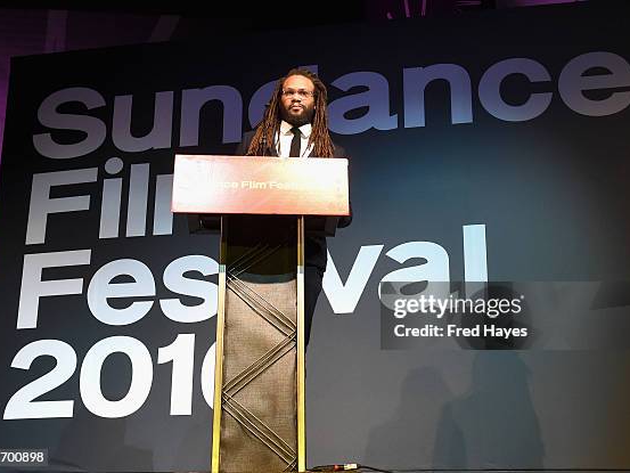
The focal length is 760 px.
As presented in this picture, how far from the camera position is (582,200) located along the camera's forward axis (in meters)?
3.96

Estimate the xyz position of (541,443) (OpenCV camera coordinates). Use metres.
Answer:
(1.08, 0.98, 3.59)

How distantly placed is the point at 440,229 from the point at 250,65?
1564mm

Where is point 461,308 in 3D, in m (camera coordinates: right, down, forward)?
(0.76, 0.37, 3.93)

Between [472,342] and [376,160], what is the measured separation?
1160 millimetres

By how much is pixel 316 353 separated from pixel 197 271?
2.78ft

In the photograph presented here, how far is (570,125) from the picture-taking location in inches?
161

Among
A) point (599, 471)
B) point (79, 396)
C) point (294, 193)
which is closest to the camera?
point (294, 193)

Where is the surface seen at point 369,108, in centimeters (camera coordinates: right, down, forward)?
(32, -74, 439)

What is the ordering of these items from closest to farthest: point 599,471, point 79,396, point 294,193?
point 294,193
point 599,471
point 79,396

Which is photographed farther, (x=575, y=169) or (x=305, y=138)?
(x=575, y=169)

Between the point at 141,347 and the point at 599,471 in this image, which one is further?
the point at 141,347

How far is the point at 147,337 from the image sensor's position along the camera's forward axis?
13.9 feet

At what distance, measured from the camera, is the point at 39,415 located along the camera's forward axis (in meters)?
4.13

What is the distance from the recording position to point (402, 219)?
4.16 meters

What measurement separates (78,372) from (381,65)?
96.6 inches

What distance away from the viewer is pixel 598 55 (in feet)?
13.6

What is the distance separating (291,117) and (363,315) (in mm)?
1570

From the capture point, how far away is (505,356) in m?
3.79

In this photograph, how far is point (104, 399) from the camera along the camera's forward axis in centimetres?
411

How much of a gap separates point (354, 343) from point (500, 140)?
1371 millimetres

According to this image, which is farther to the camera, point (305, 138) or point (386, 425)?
point (386, 425)

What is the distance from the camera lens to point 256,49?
183 inches
